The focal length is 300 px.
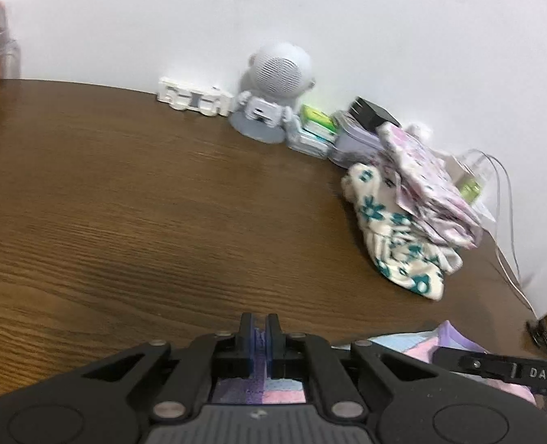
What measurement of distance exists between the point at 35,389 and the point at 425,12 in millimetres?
540

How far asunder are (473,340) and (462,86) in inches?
15.87

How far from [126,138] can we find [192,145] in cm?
7.4

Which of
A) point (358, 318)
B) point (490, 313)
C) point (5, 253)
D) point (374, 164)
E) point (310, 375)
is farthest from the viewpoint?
point (490, 313)

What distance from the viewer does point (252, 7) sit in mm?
332

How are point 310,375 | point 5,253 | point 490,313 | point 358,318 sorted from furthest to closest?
point 490,313 → point 358,318 → point 5,253 → point 310,375

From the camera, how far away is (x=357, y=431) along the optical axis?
0.05 meters

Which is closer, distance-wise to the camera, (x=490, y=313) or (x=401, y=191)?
(x=401, y=191)

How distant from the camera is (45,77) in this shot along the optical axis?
335mm

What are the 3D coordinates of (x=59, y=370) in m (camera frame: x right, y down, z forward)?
(-0.116, 0.078, 0.120)

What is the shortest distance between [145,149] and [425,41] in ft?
1.40

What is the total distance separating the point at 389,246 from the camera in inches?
11.14

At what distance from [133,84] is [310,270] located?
0.36 m

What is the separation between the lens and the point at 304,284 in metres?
0.24

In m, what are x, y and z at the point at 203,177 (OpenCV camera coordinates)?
(-0.067, -0.044, 0.289)

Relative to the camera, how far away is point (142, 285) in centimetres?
18.3

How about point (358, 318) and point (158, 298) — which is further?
point (358, 318)

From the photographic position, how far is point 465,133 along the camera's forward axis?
0.47 metres

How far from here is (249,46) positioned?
370 millimetres

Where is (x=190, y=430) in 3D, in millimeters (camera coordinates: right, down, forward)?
(-16, 41, 49)

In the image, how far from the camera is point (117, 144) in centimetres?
27.2

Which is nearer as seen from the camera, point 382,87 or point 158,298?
point 158,298

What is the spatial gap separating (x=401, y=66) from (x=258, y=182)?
0.30 m
